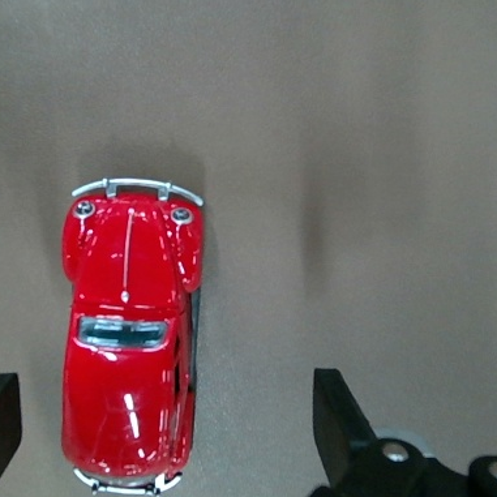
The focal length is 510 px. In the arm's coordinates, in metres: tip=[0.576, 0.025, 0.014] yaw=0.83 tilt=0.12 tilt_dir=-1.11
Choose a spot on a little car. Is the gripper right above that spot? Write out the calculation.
Little car: pixel (125, 345)
Spot straight below the gripper: (169, 382)
Gap right in the image ≈ -0.010 m
Gap up in the image ≈ 0.020 m
Image right, in the arm's axes = (cos(yaw), sin(yaw)) = (cos(0.83), sin(0.83)) = (0.675, 0.738)
Image up, in the arm's axes = (-sin(yaw), cos(yaw)) = (-0.738, 0.675)
Move = gap right × image right + gap up × image up = -0.010 × (0.675, 0.738) + 0.020 × (-0.738, 0.675) = (-0.022, 0.006) m
Target = tip + move = (0.576, 0.025) + (-0.022, 0.006) = (0.554, 0.031) m
Distance to move = √((-0.022)² + 0.006²) = 0.023 m
Lined up (within 0.02 m)? 0.023 ≥ 0.02, so no
